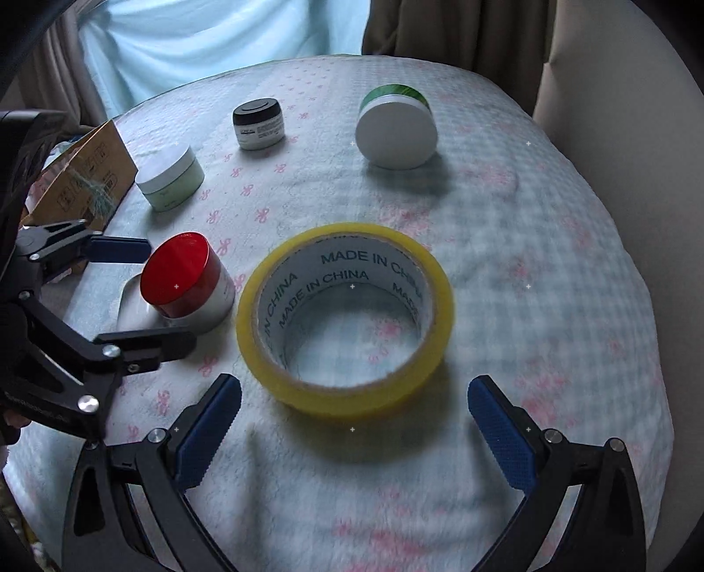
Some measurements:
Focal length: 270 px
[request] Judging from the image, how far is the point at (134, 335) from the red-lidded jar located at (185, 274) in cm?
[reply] 5
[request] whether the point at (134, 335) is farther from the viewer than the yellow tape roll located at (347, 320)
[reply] no
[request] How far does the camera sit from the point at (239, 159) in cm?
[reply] 23
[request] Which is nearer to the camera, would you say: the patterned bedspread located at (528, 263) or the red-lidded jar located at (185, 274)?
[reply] red-lidded jar
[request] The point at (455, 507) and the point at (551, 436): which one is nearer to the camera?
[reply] point at (551, 436)
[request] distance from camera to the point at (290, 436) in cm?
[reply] 11
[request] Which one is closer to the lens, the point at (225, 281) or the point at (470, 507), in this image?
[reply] point at (470, 507)
